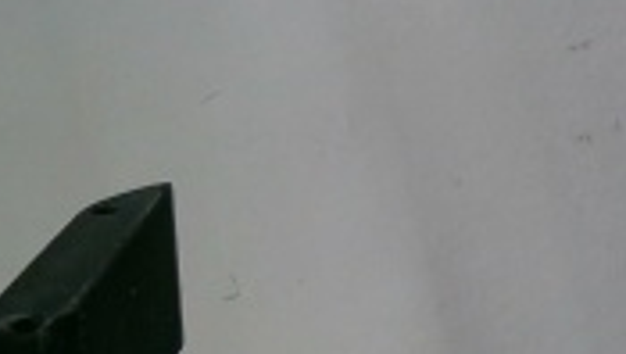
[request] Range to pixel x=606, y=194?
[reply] 22.6cm
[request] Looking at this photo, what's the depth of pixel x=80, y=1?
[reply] 22.9cm
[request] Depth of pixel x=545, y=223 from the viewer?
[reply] 22.8cm
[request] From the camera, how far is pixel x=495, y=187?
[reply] 22.8cm
